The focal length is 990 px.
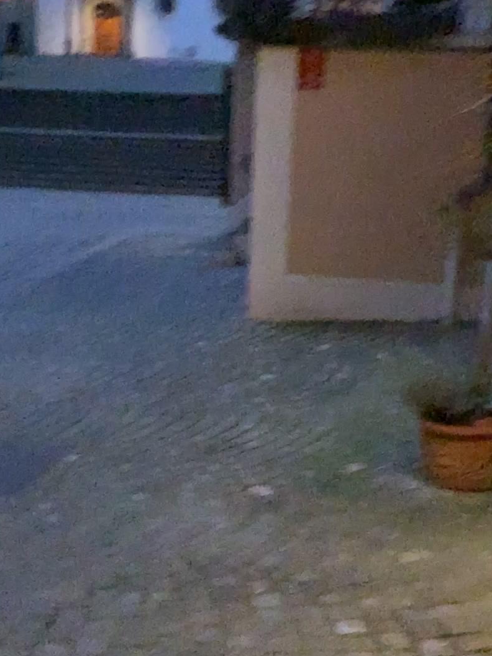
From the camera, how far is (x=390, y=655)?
2.81 m

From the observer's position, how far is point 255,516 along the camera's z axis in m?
3.90

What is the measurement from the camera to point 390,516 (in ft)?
12.8

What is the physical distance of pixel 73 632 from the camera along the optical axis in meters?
2.97

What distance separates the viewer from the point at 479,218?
4057 millimetres

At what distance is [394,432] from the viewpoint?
4.87 metres

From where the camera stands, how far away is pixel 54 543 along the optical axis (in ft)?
12.0

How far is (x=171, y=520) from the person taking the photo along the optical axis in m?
3.87
